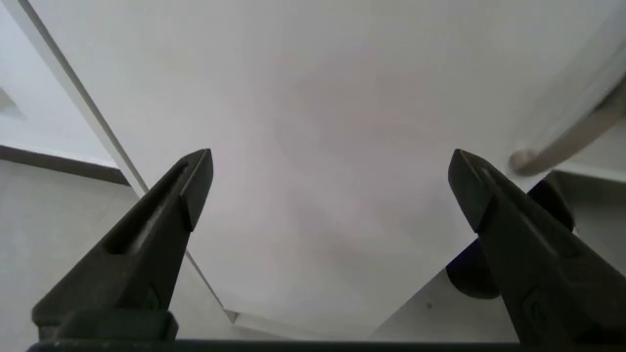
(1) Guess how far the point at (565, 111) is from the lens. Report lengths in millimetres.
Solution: 203 mm
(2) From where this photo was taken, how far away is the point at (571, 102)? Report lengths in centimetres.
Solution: 19.7 cm
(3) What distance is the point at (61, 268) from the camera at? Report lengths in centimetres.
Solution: 62.9 cm
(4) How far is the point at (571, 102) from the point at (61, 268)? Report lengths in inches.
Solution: 32.3 in
